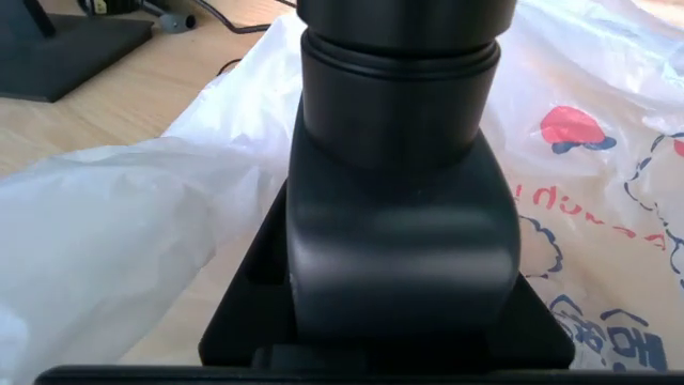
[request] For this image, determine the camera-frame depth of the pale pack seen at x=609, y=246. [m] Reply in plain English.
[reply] The depth of the pale pack seen at x=609, y=246 is 0.171m.
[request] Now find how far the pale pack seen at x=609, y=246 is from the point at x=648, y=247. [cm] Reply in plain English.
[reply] The segment joining the point at x=648, y=247 and the pale pack seen at x=609, y=246 has a length of 1.7cm.
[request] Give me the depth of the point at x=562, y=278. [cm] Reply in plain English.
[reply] Along the camera's viewing axis, the point at x=562, y=278 is 19.6cm out.
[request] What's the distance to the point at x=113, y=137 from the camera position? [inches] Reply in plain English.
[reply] The depth of the point at x=113, y=137 is 12.0in.
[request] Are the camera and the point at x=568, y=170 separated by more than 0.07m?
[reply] yes
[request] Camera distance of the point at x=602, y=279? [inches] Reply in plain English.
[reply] The z-distance from the camera to the point at x=602, y=279 is 6.9in.
